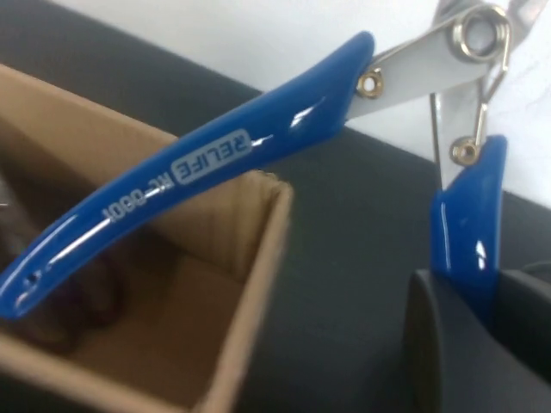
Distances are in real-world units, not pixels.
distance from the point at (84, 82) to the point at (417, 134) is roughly 25.0 cm
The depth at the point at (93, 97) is 38.5 cm.
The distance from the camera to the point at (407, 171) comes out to 38.8 cm.
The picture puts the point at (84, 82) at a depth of 39.0 cm.
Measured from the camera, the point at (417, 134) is 37.9 cm away.
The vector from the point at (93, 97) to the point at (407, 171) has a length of 23.9 cm.
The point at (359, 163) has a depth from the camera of 38.7 cm.
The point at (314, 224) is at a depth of 35.9 cm.
